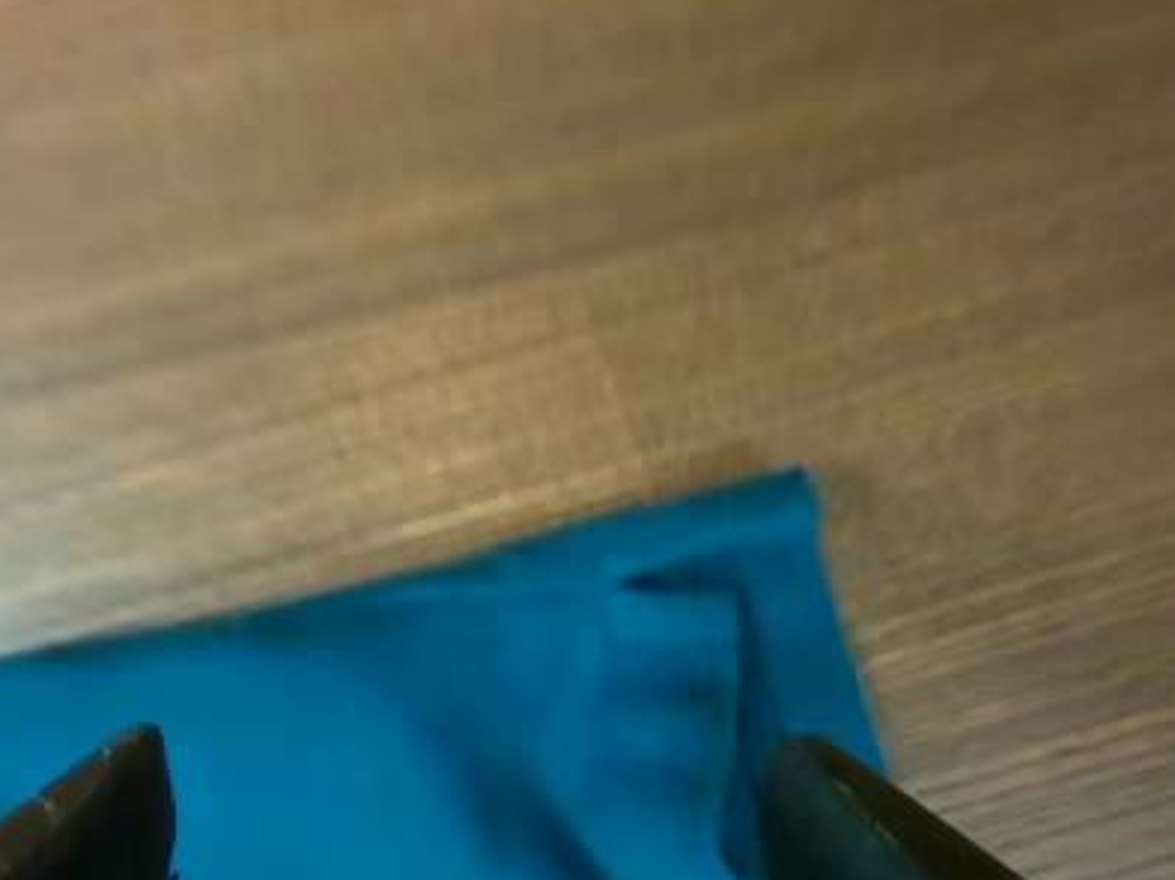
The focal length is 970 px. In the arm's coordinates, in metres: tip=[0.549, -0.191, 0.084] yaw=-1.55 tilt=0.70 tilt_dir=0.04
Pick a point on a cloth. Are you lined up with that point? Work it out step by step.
Cloth: pixel (475, 735)
Where the gripper would land, going straight down: (501, 730)
Error right in the image ≈ -0.005 m
Error up in the image ≈ -0.001 m
Image right, in the arm's axes = (cos(yaw), sin(yaw)) = (cos(-1.55), sin(-1.55)) = (0.021, -1.000)
Image up, in the arm's axes = (-sin(yaw), cos(yaw)) = (1.000, 0.021)
Move = error right × image right + error up × image up = -0.005 × (0.021, -1.000) + (-0.001) × (1.000, 0.021) = (-0.001, 0.005) m
Goal = tip + move = (0.549, -0.191) + (-0.001, 0.005) = (0.548, -0.186) m
Distance to move = √((-0.001)² + 0.005²) = 0.005 m
Lined up (within 0.02 m)? 0.005 < 0.02, so yes
